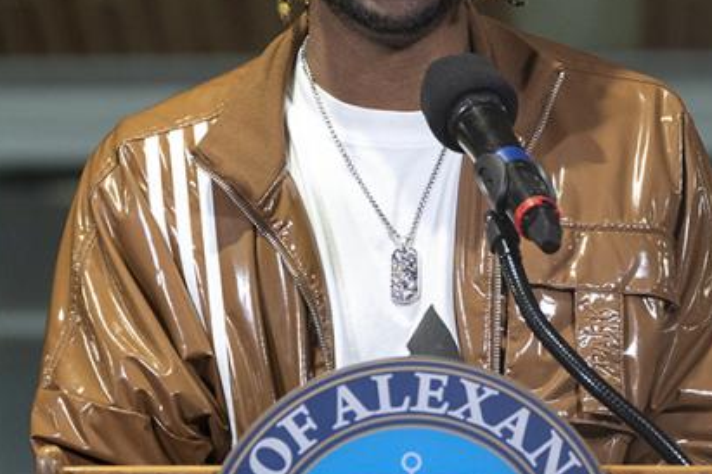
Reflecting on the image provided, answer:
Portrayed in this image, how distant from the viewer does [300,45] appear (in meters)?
5.65

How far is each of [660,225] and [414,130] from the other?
35 centimetres

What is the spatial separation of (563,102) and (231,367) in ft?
1.46

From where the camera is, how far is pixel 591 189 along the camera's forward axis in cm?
521

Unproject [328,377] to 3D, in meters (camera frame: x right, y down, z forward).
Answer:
(-0.02, 0.11, 4.35)

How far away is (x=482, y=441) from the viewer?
434 centimetres

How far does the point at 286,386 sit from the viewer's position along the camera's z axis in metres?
5.11

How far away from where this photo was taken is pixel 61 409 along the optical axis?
16.6ft

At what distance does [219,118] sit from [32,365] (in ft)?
18.7

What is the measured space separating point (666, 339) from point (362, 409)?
0.82 meters

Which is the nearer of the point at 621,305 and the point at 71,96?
the point at 621,305

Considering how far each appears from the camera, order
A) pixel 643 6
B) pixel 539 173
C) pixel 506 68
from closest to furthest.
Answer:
pixel 539 173 < pixel 506 68 < pixel 643 6

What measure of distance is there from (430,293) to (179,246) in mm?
233

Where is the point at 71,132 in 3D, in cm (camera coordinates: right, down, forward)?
(-54, -20, 1106)

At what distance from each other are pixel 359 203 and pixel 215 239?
173 mm

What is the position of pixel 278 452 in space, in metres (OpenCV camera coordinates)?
(-0.06, 0.16, 4.34)

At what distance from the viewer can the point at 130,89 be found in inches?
433

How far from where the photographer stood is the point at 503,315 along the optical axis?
16.8 ft

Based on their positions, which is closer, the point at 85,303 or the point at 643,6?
the point at 85,303

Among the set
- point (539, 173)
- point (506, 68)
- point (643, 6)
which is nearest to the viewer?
point (539, 173)

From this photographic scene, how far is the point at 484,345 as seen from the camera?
16.7ft

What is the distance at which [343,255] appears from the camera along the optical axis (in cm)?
525
